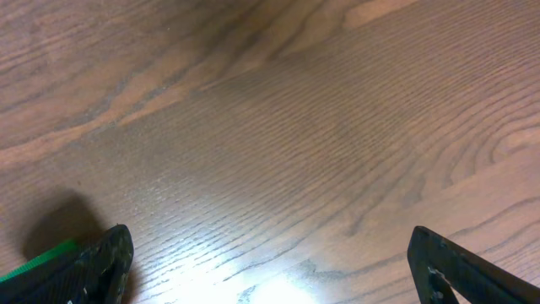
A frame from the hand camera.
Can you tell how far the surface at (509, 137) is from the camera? Maybe 27.7 centimetres.
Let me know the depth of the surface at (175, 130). 24.0 centimetres, roughly.
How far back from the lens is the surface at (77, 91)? It's about 23.0 centimetres away.
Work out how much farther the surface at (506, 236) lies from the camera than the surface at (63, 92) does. 5.0 centimetres.
